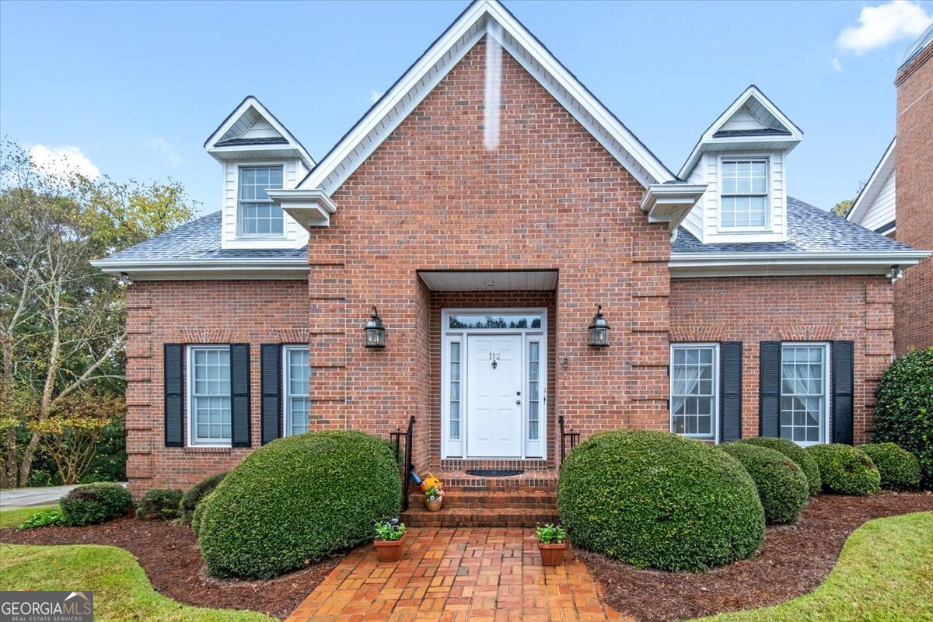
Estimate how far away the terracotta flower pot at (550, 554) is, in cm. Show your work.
Endpoints: (537, 547), (566, 547)
True size: about 28.7 cm
Apparent size = 566 - 537 = 29 px
Focal length: about 470 px
Distance = focal length * true size / apparent size = 470 * 28.7 / 29 = 465.1 cm
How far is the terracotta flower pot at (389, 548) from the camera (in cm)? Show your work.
Endpoints: (373, 544), (404, 544)
True size: about 32.2 cm
Apparent size = 404 - 373 = 31 px
Distance = focal length * true size / apparent size = 470 * 32.2 / 31 = 488.2 cm
